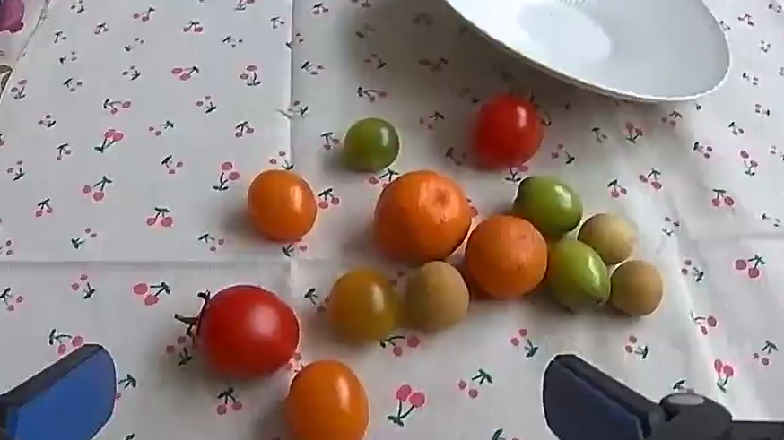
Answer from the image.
Prompt: Is it wrong to say that the smaller smooth orange fruit at (x=507, y=254) sits right of the orange tomato at (x=283, y=202) from the camera's point of view? Answer in JSON.
Response: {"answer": "no"}

Prompt: Were this image turned on its side clockwise, would the smaller smooth orange fruit at (x=507, y=254) be shown below or above the orange tomato at (x=283, y=202)? Answer in JSON.
Response: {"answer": "below"}

